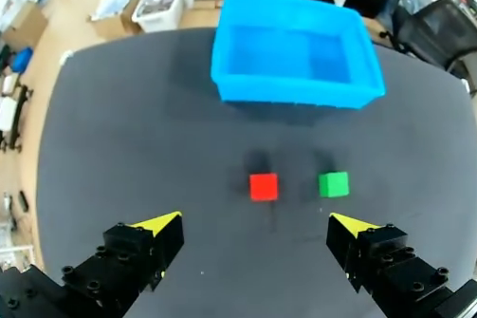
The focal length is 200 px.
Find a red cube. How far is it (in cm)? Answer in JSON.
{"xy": [264, 186], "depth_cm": 23.0}
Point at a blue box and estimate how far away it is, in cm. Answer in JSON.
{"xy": [284, 89], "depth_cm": 24.3}
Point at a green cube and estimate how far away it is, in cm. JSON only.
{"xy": [333, 185], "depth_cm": 23.6}
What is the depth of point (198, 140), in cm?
26.7
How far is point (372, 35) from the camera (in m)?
1.262
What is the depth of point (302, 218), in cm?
25.2
